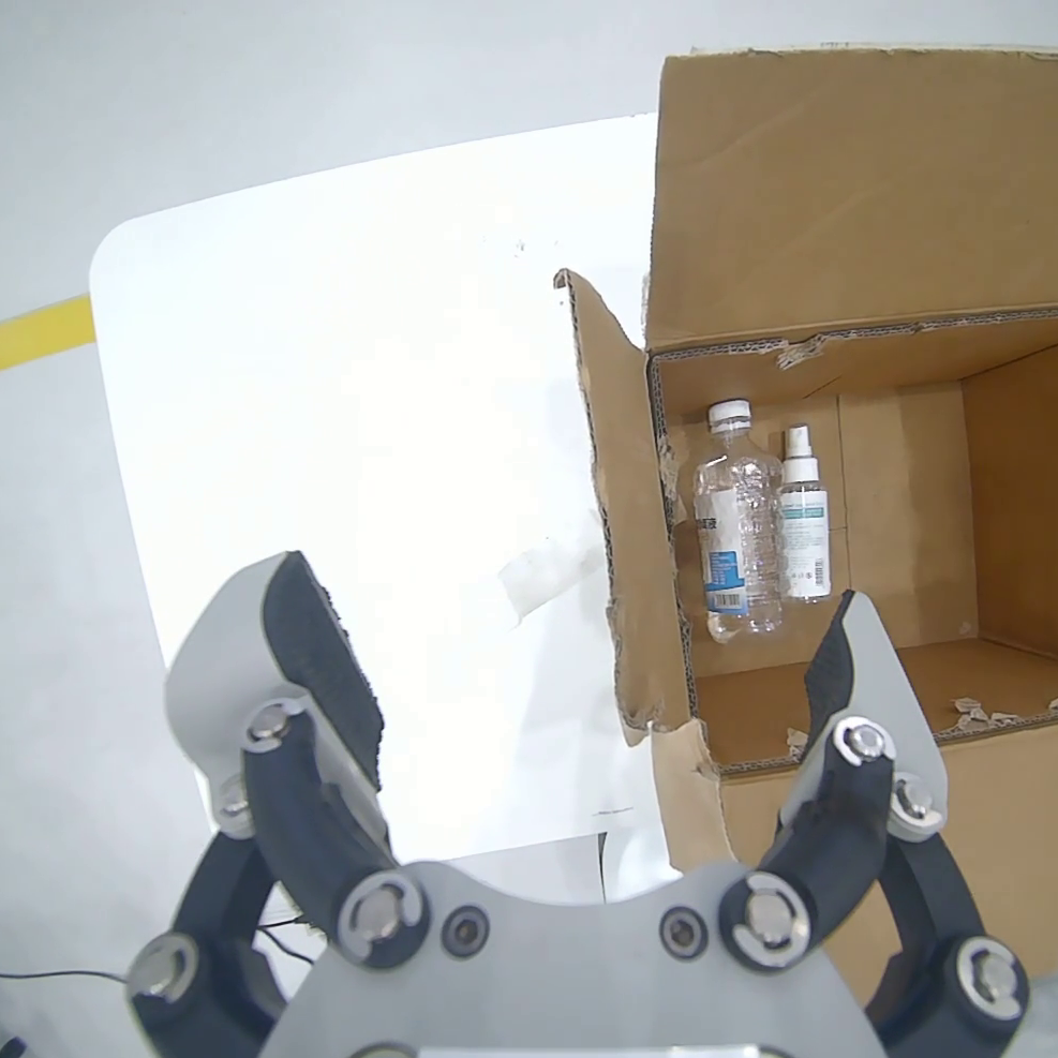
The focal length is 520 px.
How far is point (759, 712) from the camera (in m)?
0.35
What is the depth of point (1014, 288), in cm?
25.2
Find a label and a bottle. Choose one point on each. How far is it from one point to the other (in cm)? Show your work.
Label: pixel (719, 532), depth ~ 37.8 cm
Bottle: pixel (733, 485), depth ~ 37.4 cm
Difference in the image plane ~ 3.5 cm
Depth difference = 37.8 - 37.4 = 0.4 cm
Total distance = sqrt(difference in the image plane**2 + depth difference**2) = sqrt(3.5**2 + 0.4**2) = 3.5 cm
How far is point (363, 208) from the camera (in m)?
0.41
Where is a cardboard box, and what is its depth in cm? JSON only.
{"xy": [928, 257], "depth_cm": 23.1}
